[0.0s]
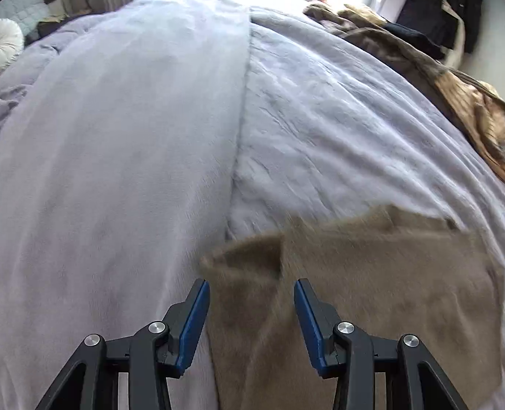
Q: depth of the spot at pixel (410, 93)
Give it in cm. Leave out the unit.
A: 33.1
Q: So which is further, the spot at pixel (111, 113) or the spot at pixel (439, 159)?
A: spot at pixel (439, 159)
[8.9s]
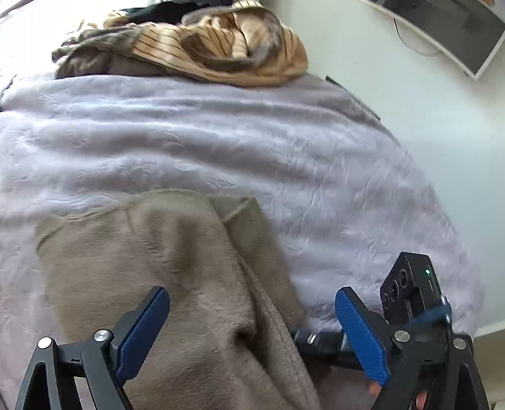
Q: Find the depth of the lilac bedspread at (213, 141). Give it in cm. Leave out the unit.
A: 27.1
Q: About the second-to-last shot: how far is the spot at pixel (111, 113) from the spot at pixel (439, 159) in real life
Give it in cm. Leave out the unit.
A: 44.5
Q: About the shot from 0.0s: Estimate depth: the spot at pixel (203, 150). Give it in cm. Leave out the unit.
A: 20.3
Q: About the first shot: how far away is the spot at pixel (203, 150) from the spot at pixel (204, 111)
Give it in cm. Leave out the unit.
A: 5.4
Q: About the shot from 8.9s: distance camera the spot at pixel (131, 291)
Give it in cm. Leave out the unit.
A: 15.0
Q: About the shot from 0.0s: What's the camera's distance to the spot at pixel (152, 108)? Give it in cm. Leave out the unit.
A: 21.3
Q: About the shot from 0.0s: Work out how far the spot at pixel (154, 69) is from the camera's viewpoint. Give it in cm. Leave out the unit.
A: 25.1
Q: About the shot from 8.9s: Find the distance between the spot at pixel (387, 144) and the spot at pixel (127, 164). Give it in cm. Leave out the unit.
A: 43.2
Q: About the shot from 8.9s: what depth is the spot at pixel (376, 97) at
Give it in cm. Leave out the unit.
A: 88.7
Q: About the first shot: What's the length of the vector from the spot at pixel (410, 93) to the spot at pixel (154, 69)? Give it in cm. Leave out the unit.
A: 45.6
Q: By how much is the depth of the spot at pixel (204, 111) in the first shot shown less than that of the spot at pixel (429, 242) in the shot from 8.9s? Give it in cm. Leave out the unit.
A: 7.1
